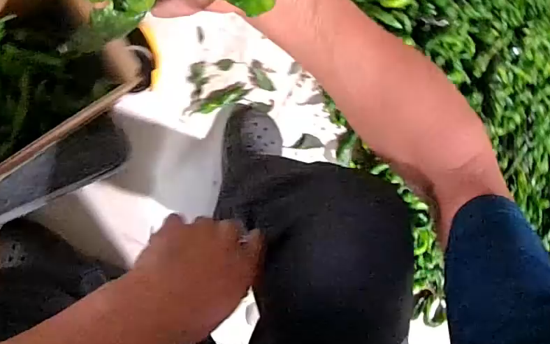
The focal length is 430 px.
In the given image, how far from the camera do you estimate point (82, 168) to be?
586 millimetres

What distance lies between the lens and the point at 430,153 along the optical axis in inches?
13.04

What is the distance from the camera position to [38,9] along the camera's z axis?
423 mm

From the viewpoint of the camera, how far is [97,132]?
1.915ft

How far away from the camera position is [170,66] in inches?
27.89

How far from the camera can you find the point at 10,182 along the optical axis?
52.4cm

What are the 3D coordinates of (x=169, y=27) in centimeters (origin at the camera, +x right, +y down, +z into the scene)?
(-17.9, -25.4, 70.7)

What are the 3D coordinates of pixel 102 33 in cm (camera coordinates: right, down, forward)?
(-11.0, -9.1, 25.3)

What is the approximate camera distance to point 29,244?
59.3 cm

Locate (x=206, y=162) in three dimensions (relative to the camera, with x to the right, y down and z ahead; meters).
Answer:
(-0.121, -0.017, 0.753)

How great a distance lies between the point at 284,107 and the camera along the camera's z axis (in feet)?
2.66

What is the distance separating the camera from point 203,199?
2.478 feet
